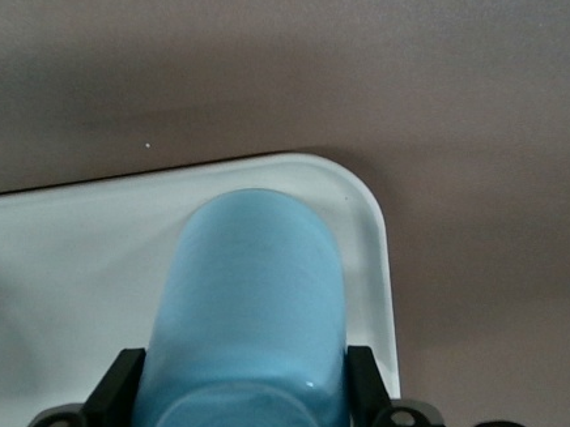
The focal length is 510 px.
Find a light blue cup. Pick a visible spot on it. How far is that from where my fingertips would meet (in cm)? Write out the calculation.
Where the fingertips would meet: pixel (246, 369), depth ≈ 16.4 cm
Light blue cup: pixel (241, 404), depth ≈ 11.9 cm
Ahead = object depth − fingertip depth = 11.9 − 16.4 = -4.5 cm
Right of the fingertips ≈ 0.2 cm
Down from the fingertips ≈ -0.9 cm
Distance = √(ahead² + right² + down²) = √((-4.5)² + 0.2² + (-0.9)²) = 4.6 cm
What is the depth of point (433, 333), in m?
0.21
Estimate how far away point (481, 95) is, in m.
0.18
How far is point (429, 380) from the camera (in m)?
0.22
